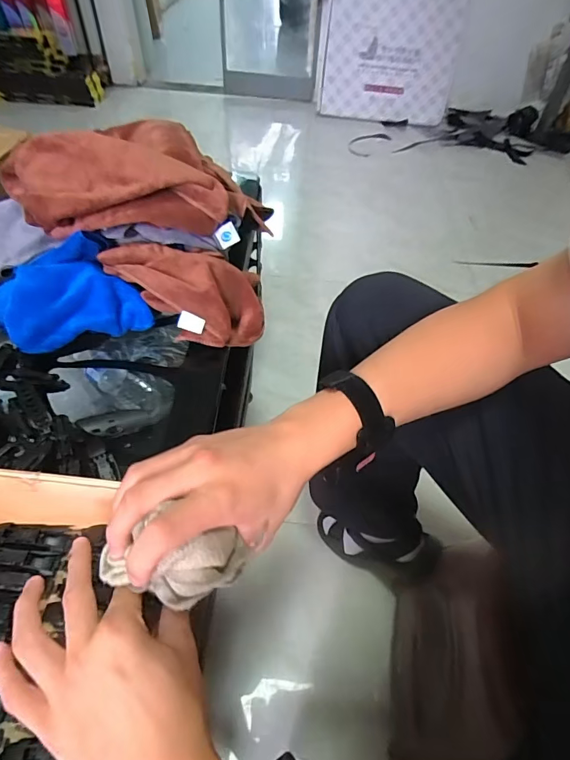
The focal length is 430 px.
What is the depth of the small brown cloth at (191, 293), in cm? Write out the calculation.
Endpoints: (101, 253), (261, 337)
Actual size ≈ 24.7 cm
Size in pixels = √((261 − 101)² + (337 − 253)²) = 181 px
Distance = focal length × actual size ÷ size in pixels = 430 × 24.7 ÷ 181 = 58.7 cm
